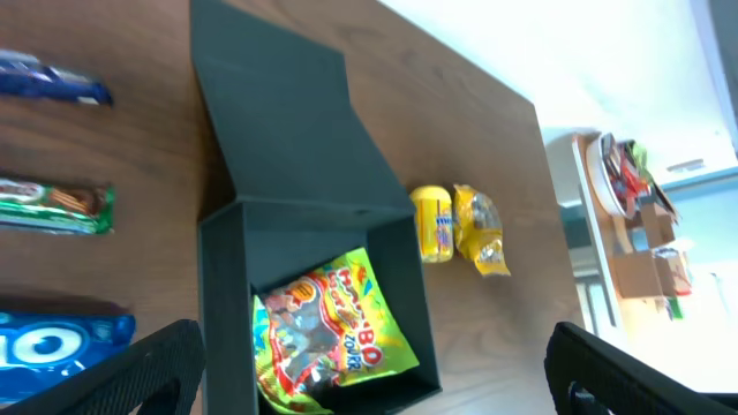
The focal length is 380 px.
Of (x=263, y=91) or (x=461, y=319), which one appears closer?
(x=263, y=91)

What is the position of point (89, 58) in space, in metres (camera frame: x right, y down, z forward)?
(-0.221, -0.118, 0.290)

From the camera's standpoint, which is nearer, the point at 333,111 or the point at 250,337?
the point at 250,337

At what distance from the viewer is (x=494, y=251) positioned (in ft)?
1.839

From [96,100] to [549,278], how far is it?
2.715ft

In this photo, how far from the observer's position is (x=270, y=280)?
349mm

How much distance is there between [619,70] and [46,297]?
1140 mm

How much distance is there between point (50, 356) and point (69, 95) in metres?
0.175

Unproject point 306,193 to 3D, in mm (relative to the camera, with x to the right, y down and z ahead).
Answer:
(-55, -13, 312)

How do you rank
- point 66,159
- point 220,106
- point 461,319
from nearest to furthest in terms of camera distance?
point 66,159 → point 220,106 → point 461,319

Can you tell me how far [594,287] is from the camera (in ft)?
3.743

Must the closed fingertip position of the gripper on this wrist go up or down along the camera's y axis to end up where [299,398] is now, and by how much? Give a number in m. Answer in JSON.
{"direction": "down", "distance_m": 0.121}

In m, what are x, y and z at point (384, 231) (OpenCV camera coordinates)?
(0.014, 0.026, 0.425)

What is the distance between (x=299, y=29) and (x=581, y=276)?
1102 mm

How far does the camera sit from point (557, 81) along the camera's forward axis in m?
0.932

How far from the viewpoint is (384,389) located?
36.1 centimetres

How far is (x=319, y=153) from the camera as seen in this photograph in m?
0.362

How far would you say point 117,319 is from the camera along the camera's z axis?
0.821 ft

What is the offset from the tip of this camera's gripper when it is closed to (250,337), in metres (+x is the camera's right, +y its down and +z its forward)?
(-0.079, 0.052, 0.152)

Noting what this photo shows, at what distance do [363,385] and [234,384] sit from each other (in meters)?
0.146

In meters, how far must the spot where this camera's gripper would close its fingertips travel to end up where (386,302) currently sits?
0.329

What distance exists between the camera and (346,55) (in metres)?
0.509

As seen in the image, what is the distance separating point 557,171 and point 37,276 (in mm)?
1331

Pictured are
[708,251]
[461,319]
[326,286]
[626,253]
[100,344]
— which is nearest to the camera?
[100,344]

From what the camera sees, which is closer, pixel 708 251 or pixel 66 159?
pixel 66 159

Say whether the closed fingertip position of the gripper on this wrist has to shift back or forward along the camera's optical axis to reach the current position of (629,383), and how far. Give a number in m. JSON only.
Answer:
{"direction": "back", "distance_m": 0.031}

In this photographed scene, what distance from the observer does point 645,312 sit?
4.185 ft
